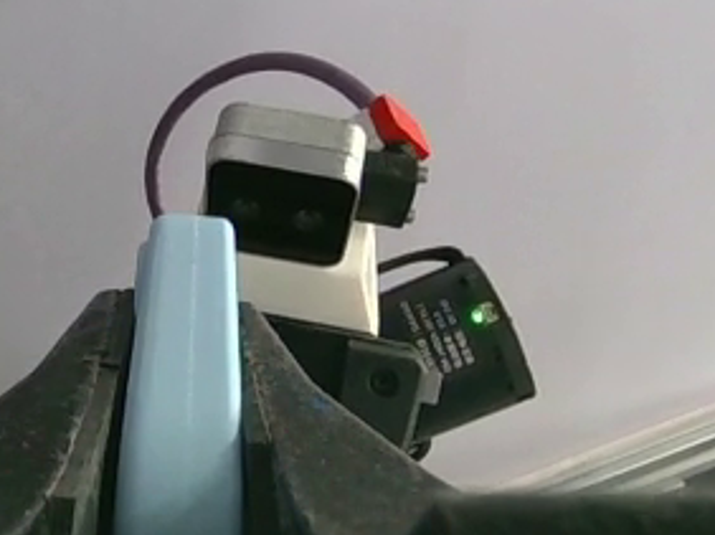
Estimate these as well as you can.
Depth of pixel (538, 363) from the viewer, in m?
0.882
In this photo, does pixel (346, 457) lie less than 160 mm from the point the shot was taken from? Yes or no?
Yes
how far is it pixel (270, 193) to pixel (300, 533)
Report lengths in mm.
210
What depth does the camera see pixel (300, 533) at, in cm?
6.6
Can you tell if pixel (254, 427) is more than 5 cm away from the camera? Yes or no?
Yes
